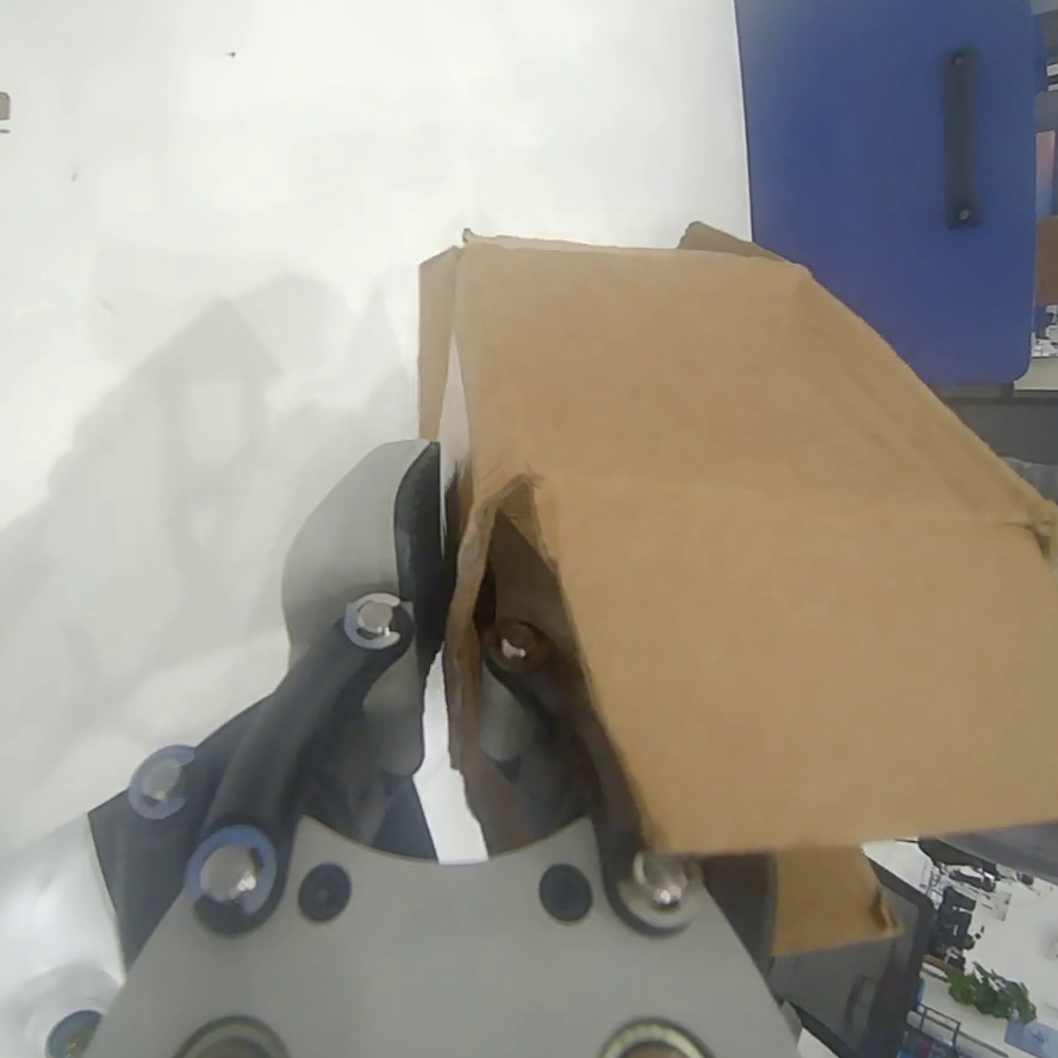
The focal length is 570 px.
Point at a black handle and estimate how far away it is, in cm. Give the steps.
Location: (962, 207)
Edge pixels: (959, 49), (962, 227)
Size in the image = sqrt((962 - 959)**2 + (227 - 49)**2) = 178 px
Physical size ~ 14.1 cm
Depth = focal length * physical size / size in the image = 570 * 14.1 / 178 = 45.2 cm
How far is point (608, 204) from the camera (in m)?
0.345
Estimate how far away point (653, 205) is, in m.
0.379
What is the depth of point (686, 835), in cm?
6.0
